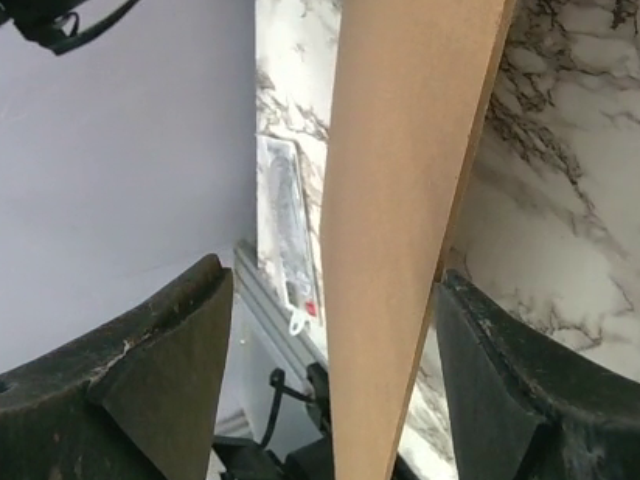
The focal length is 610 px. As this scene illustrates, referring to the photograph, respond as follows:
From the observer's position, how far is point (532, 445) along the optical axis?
70 mm

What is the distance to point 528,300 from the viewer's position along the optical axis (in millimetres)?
320

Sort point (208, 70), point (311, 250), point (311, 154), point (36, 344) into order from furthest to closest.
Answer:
point (36, 344)
point (208, 70)
point (311, 250)
point (311, 154)

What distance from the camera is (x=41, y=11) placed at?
33.6cm

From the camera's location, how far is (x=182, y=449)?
0.392 feet

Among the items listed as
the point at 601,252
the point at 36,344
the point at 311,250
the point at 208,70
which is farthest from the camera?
the point at 36,344

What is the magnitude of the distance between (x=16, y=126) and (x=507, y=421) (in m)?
0.561

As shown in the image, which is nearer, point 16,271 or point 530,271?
point 530,271

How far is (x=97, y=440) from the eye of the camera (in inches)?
3.15

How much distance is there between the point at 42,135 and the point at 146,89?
0.101 metres

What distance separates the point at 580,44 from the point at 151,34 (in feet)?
1.357

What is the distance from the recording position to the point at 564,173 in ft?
0.909

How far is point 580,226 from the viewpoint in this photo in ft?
0.908

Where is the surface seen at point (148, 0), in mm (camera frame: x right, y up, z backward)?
(-152, 212, -535)

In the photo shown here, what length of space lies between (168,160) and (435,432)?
14.76 inches

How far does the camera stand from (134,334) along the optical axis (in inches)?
4.04

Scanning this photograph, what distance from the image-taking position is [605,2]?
0.235 metres

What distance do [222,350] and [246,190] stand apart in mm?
548

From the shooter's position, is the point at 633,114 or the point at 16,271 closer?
the point at 633,114

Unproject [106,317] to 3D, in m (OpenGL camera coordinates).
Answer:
(-0.238, -0.086, -0.700)

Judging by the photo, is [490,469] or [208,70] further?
[208,70]

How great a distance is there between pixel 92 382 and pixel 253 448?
1.459ft

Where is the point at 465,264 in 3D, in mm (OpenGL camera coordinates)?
(87, -15, -362)
